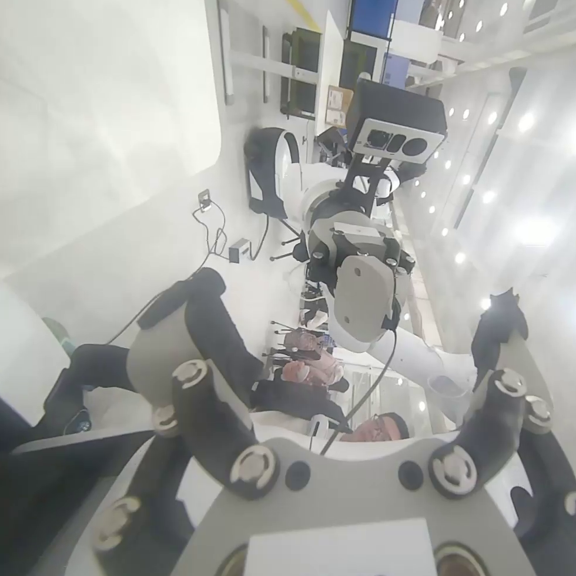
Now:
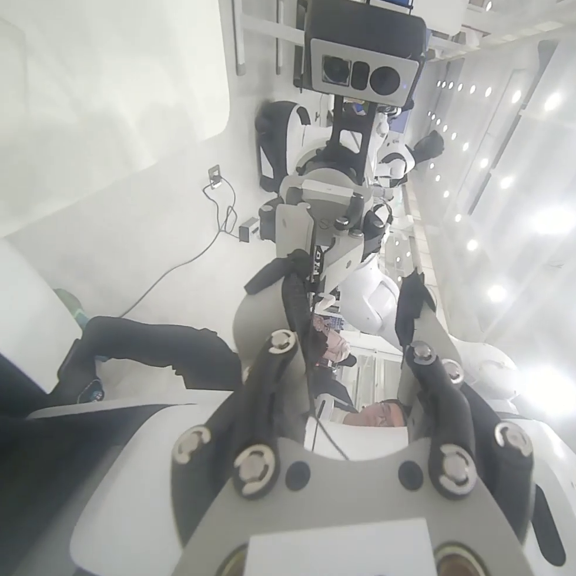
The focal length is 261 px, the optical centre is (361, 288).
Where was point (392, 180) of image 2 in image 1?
[379, 199]
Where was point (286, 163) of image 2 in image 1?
[275, 186]
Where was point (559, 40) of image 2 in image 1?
[528, 67]
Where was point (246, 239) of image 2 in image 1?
[236, 260]
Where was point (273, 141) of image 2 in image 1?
[261, 165]
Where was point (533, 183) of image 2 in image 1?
[514, 197]
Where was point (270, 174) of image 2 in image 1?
[259, 196]
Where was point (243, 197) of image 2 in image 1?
[232, 219]
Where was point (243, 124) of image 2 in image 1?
[232, 150]
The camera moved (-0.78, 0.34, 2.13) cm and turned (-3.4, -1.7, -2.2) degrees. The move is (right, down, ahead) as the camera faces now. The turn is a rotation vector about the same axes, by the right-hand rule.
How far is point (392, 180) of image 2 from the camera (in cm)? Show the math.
Same point in image 1: (379, 199)
Lens distortion: small
Corrected for the turn = (379, 199) rotated by (3.4, 1.7, 2.2) degrees = (391, 182)
Disparity in y = 182 − 180 = 2 px, too small to triangulate
Depth ≈ 214.3 cm
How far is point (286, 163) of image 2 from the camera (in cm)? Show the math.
Same point in image 1: (275, 186)
Lens distortion: small
Corrected for the turn = (275, 186) rotated by (3.4, 1.7, 2.2) degrees = (286, 166)
Disparity in y = 166 − 163 = 3 px, too small to triangulate
Depth ≈ 195.4 cm
